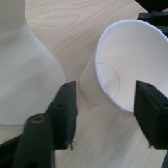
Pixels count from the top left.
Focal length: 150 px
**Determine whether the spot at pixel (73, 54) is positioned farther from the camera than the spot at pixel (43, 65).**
yes

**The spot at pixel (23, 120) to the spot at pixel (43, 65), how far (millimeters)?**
67

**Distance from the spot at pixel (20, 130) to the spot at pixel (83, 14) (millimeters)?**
218

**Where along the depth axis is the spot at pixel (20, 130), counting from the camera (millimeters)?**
151

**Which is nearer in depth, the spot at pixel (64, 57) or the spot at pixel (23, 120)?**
spot at pixel (23, 120)

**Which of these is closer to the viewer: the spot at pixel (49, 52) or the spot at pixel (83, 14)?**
spot at pixel (49, 52)

